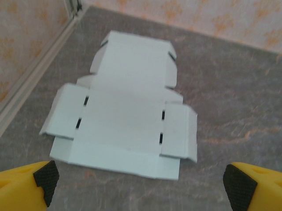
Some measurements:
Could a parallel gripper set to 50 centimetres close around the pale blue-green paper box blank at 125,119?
Yes.

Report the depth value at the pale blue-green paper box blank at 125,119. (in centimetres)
31.1 centimetres.

